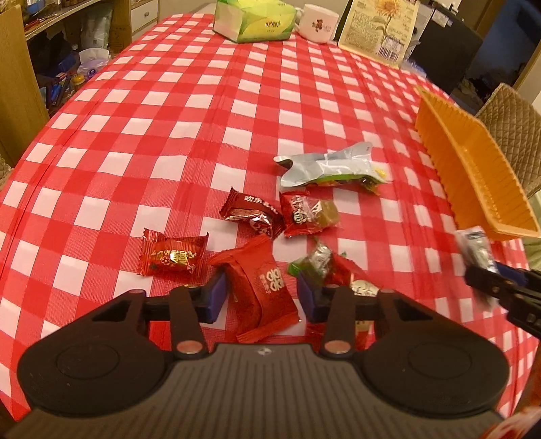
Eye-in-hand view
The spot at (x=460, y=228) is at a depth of 25.4 centimetres.
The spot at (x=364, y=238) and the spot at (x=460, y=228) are 16.9 centimetres apart.
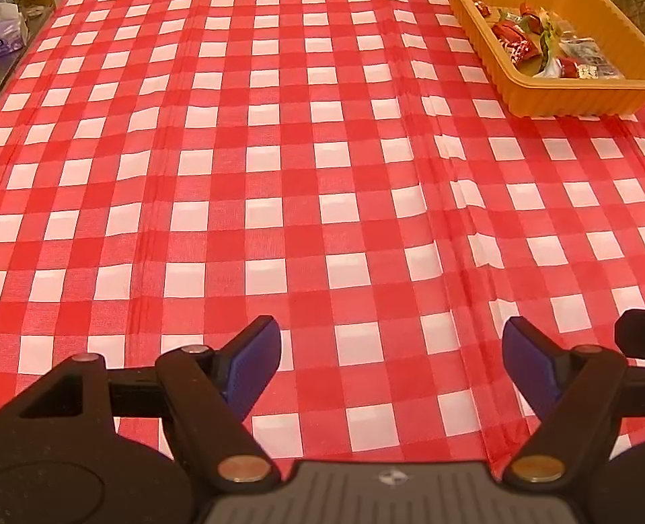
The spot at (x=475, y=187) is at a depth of 39.0 centimetres.
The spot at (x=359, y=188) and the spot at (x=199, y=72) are 21.7 centimetres apart.
